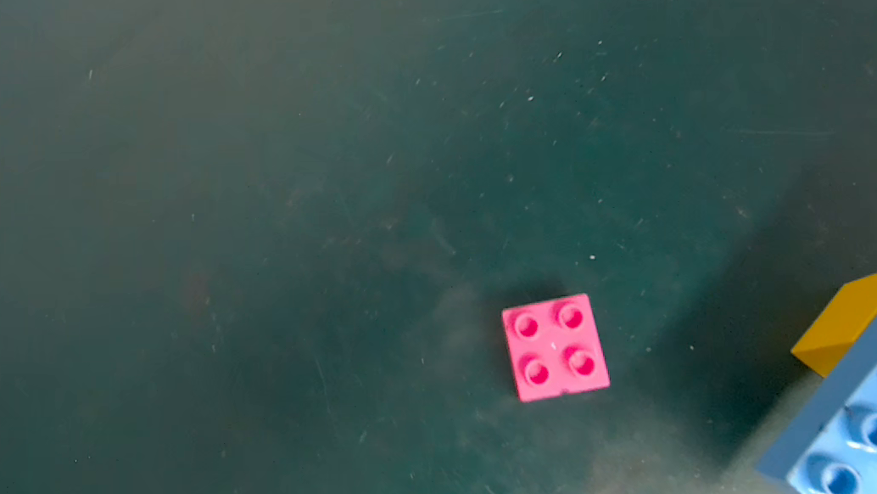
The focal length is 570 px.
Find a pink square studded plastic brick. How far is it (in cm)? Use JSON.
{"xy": [553, 343], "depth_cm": 20.5}
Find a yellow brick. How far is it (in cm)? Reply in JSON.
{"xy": [858, 300], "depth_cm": 18.3}
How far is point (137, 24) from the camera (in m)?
0.301
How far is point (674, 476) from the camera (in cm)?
20.4
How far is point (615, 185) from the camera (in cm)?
23.1
